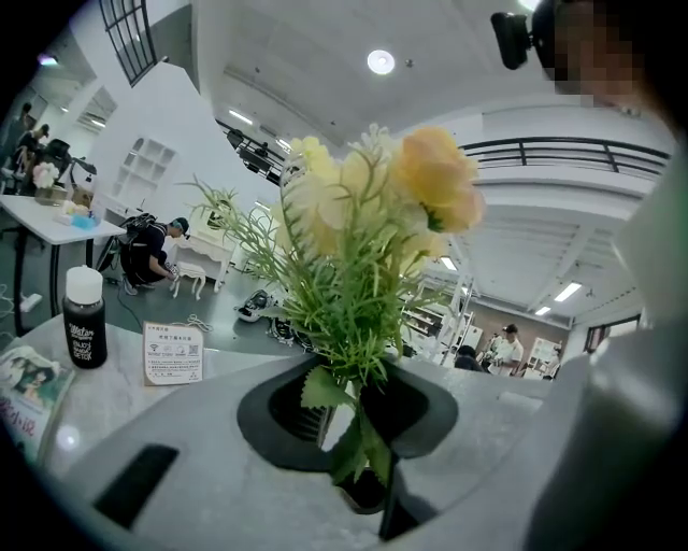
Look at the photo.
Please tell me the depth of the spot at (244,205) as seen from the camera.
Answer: 9 ft
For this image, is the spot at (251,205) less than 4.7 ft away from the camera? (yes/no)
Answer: no
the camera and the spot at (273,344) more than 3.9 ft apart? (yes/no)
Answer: yes
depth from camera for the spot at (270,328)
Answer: 7 ft
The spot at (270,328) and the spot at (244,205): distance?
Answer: 8 ft
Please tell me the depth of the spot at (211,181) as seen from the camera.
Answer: 7 ft
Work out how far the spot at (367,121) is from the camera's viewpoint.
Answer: 13 ft
